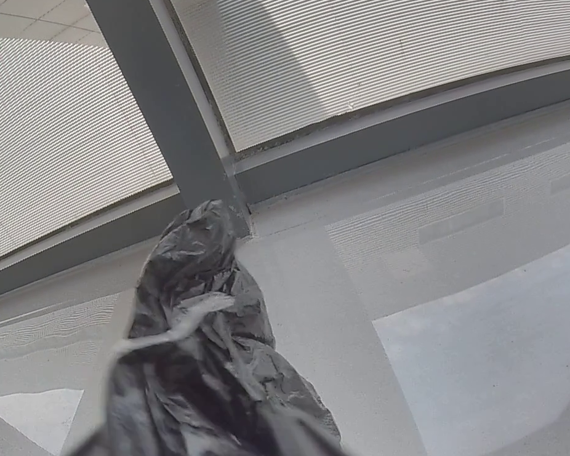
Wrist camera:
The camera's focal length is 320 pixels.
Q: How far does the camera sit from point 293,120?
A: Around 0.515 m
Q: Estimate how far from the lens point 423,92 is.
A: Around 0.515 m
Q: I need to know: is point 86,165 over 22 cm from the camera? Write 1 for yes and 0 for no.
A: 1
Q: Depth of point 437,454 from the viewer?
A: Around 0.150 m
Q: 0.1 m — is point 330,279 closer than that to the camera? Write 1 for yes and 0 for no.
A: 0
